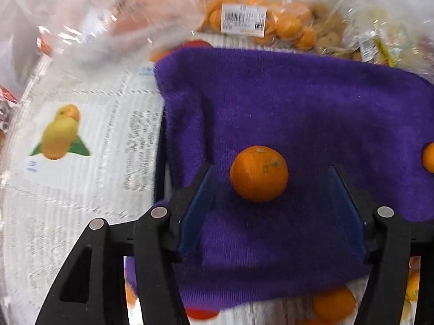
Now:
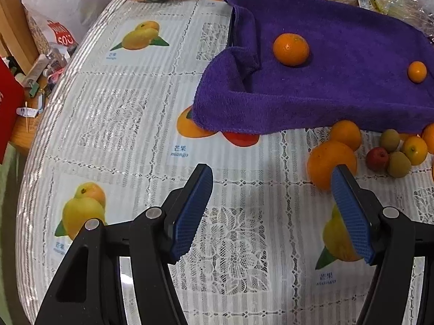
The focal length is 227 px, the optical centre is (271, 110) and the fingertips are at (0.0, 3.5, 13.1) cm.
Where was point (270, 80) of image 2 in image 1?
[228, 227]
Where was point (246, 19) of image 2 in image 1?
[188, 117]
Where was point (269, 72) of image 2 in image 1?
[226, 211]
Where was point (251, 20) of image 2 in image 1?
[196, 115]
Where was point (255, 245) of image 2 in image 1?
out of view
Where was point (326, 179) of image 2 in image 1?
out of view
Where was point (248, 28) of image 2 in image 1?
[190, 133]
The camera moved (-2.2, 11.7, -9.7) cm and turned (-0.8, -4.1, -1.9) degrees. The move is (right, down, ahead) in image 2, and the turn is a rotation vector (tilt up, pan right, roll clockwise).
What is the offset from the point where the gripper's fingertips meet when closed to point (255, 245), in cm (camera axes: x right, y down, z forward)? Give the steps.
Same point in image 1: out of view, so can't triangulate
Depth ≈ 15.7 cm
Right of the camera ≈ -1.3 cm
Down from the camera ≈ 10.7 cm
From the fingertips = (right, down, depth) − fingertips = (-1.3, 10.7, 15.7) − (0.0, 3.5, 13.1) = (-1.3, 7.2, 2.6) cm
Would the fingertips close on that exact spot? no
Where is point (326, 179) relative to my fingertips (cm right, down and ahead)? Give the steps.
Same point in image 1: out of view, so can't triangulate
Depth ≈ 17.2 cm
Right of the camera ≈ 4.3 cm
Down from the camera ≈ 5.5 cm
From the fingertips = (right, down, depth) − fingertips = (4.3, 5.5, 17.2) − (0.0, 3.5, 13.1) = (4.3, 2.0, 4.1) cm
Would the fingertips close on that exact spot? no
